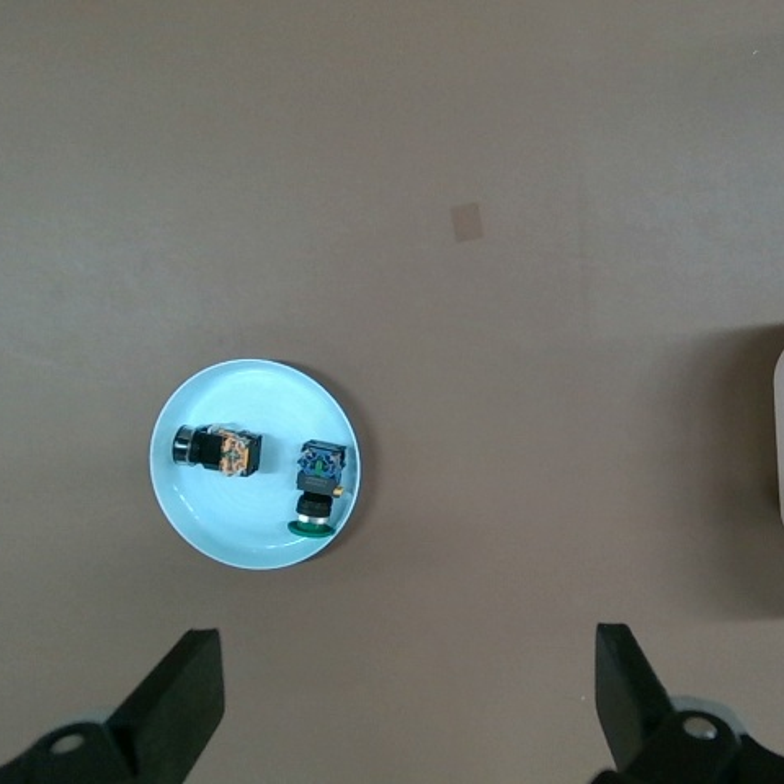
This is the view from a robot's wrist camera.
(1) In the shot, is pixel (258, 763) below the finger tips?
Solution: yes
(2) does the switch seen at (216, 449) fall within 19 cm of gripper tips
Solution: no
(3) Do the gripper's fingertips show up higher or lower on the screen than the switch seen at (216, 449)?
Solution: lower
